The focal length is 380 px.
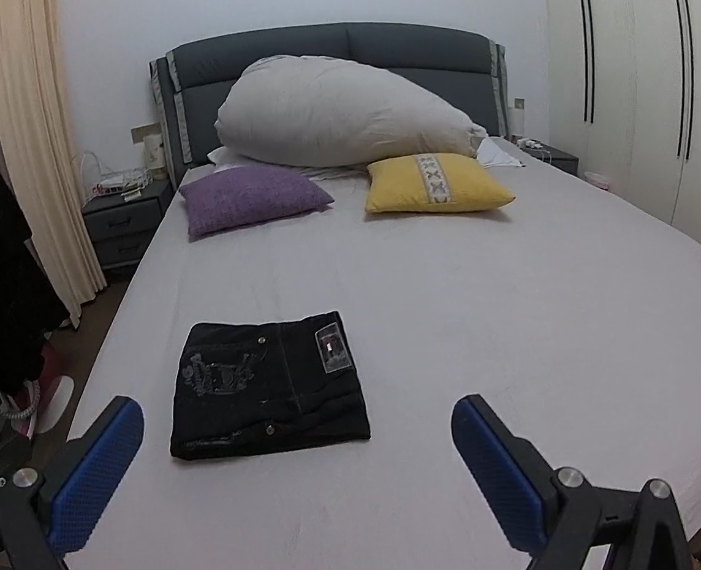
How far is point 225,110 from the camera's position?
1364 mm

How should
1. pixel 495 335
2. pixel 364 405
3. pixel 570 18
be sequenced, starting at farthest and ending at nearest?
1. pixel 570 18
2. pixel 495 335
3. pixel 364 405

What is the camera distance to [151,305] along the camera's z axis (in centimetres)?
69.2

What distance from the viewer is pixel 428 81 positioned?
6.451 ft

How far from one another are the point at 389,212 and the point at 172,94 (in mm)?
1465

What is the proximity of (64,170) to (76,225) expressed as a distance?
12.79 inches

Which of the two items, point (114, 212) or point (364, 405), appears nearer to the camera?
point (364, 405)

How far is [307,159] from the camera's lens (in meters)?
1.447

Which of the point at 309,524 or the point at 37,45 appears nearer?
the point at 309,524

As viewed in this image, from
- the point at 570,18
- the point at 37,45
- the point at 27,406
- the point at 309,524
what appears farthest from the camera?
the point at 570,18

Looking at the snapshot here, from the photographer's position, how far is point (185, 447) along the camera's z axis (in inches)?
14.68

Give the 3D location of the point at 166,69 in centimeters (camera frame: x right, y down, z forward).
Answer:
(-96.0, -118.6, 163.2)

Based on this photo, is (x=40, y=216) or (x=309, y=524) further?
(x=40, y=216)

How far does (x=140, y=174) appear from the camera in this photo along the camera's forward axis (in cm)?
177.8

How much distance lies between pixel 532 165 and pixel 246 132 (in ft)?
4.342

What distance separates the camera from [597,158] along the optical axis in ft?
7.053

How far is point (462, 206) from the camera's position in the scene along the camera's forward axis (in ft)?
3.445

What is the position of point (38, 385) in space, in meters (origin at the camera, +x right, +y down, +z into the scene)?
(-1.049, 0.350, 0.931)

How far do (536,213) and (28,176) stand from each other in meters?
2.082

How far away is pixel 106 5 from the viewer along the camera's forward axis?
138.6cm

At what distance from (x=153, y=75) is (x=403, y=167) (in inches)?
60.66

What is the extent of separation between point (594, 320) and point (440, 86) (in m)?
1.857

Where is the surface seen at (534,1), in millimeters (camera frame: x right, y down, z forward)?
(1457, -2063, 1964)
